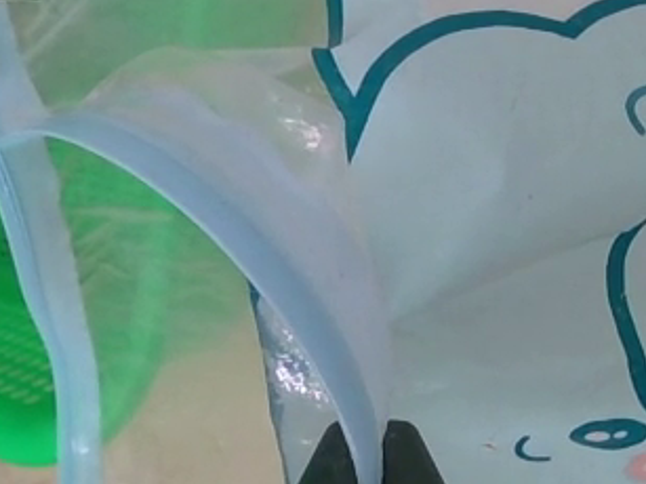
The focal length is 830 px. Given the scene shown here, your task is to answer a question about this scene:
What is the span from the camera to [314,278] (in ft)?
0.32

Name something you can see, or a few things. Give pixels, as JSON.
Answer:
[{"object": "clear zip-top bag", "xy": [642, 211]}, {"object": "pale blue zipper", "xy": [43, 232]}]

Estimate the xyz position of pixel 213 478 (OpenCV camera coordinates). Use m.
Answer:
(-0.047, 0.102, 0.369)

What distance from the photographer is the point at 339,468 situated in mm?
80

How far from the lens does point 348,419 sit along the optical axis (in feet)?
0.28

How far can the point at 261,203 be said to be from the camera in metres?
0.10

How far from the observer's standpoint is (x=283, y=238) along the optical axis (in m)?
0.10

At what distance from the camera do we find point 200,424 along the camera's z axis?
0.37 metres

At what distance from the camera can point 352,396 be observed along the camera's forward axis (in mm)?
88

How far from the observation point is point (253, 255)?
0.10 m

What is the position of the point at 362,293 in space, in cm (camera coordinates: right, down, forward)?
(0.5, 0.6, 10.1)
